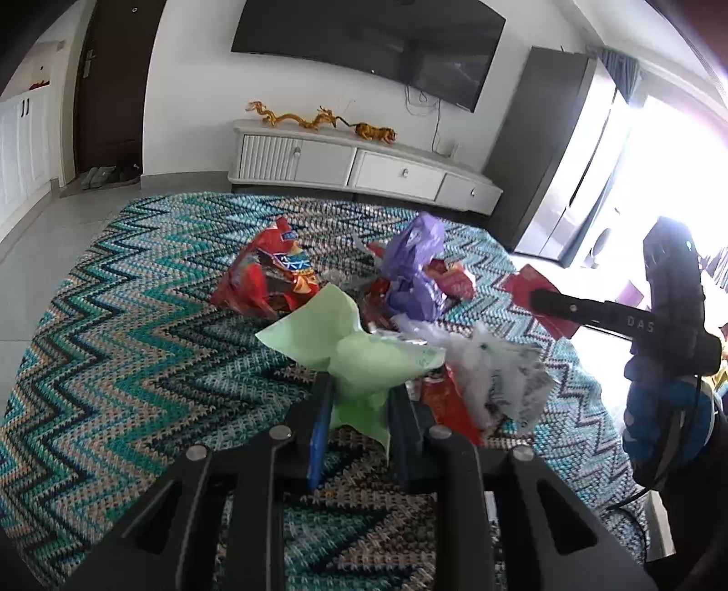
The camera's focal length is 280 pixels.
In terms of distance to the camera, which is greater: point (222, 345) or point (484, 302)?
point (484, 302)

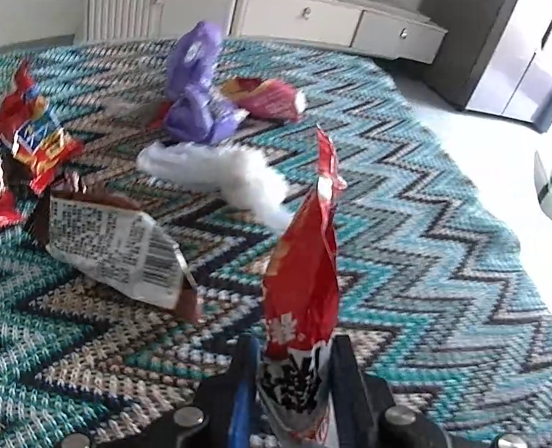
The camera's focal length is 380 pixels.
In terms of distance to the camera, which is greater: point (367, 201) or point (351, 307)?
point (367, 201)

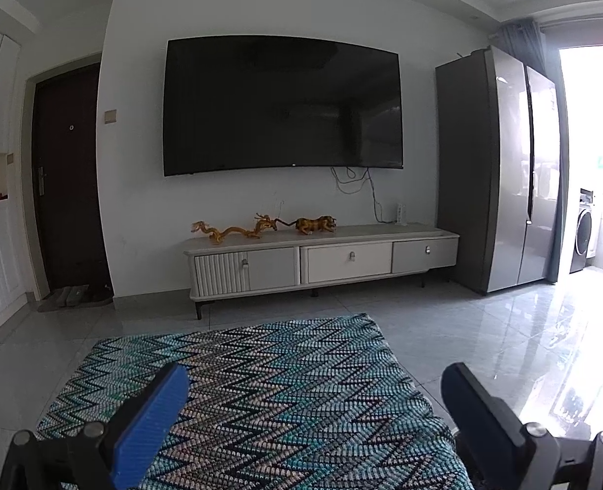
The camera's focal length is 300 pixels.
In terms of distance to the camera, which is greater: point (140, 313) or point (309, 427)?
point (140, 313)

